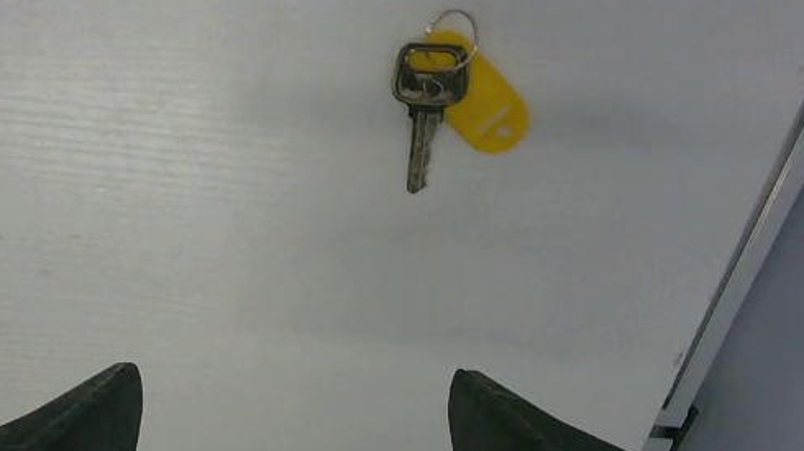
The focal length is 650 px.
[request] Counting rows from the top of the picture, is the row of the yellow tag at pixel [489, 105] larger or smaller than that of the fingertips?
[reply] Smaller
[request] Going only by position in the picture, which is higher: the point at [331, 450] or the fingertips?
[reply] The fingertips
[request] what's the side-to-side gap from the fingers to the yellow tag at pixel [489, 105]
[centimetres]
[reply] Right by 6.5 cm
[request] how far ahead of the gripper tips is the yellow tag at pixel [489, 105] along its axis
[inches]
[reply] 4.3 in
